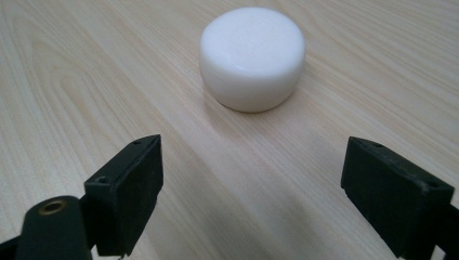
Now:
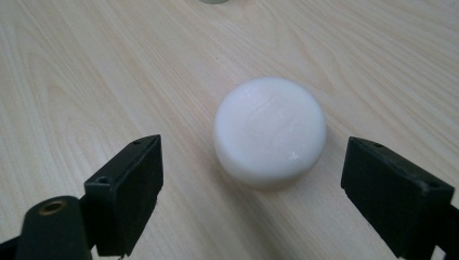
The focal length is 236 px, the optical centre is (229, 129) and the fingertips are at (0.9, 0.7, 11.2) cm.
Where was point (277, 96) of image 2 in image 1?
[259, 17]
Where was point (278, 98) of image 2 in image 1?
[260, 18]
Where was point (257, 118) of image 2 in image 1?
[241, 34]
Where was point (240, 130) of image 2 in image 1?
[226, 43]
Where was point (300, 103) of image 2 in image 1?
[280, 23]
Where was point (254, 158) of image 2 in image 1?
[240, 64]
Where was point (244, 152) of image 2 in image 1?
[229, 57]
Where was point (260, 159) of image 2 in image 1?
[245, 65]
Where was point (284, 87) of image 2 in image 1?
[264, 12]
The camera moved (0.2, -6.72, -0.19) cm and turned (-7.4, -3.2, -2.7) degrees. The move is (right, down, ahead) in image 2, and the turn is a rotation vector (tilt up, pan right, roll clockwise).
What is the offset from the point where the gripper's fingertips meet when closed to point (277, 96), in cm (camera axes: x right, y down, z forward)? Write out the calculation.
Match in image 1: (259, 17)
Lens distortion: small
Corrected for the turn = (259, 17) rotated by (7.4, 3.2, 2.7) degrees = (282, -22)
Shift in y = -22 - 96 = -118 px
Pixels from centre = -22 - 129 = -151 px
Depth = (focal length · move down - pixels from centre · move ahead) / shift = (236 · (-6.72) - (-151) · (-0.19)) / (-118) = (-1585.92 - 28.69) / (-118) = -1614.61 / (-118) = 13.7 cm
Right of the camera = (x - centre x) · depth / focal length = (277 - 229) · 13.7 / 236 = 2.8 cm
Down from the camera = (y - centre y) · depth / focal length = (96 - 129) · 13.7 / 236 = -1.9 cm
Offset = (right, down, depth) - fingertips = (2.8, -1.9, 13.7) - (0.9, 0.7, 11.2) = (1.9, -2.6, 2.5) cm
Would the fingertips close on that exact spot? no
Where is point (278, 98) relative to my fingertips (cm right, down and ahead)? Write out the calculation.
Match in image 1: (260, 18)
Lens distortion: small
Corrected for the turn = (260, 18) rotated by (7.4, 3.2, 2.7) degrees = (283, -21)
Shift in y = -21 - 98 = -119 px
Pixels from centre = -21 - 129 = -150 px
Depth = (focal length · move down - pixels from centre · move ahead) / shift = (236 · (-6.72) - (-150) · (-0.19)) / (-119) = (-1585.92 - 28.5) / (-119) = -1614.42 / (-119) = 13.6 cm
Right of the camera = (x - centre x) · depth / focal length = (278 - 229) · 13.6 / 236 = 2.8 cm
Down from the camera = (y - centre y) · depth / focal length = (98 - 129) · 13.6 / 236 = -1.8 cm
Offset = (right, down, depth) - fingertips = (2.8, -1.8, 13.6) - (0.9, 0.7, 11.2) = (1.9, -2.5, 2.4) cm
Would the fingertips close on that exact spot? no
